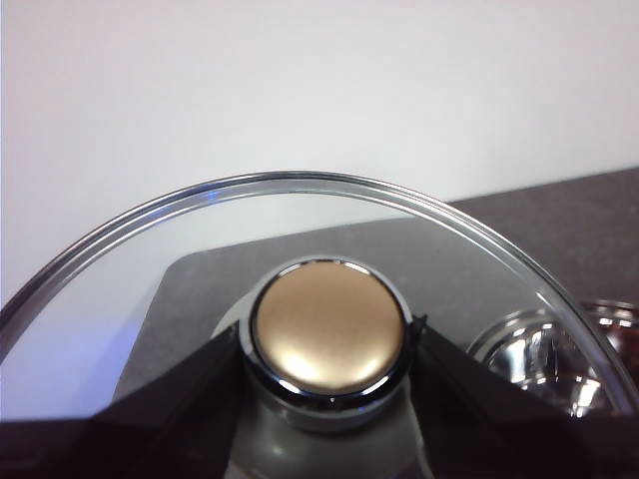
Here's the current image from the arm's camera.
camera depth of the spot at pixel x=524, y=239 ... 29.4 in.
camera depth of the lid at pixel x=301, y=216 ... 34.7 in.
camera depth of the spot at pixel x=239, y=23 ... 27.0 in.
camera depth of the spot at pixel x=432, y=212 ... 8.2 in.
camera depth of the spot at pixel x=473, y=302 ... 25.6 in.
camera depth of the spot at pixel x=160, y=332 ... 29.7 in.
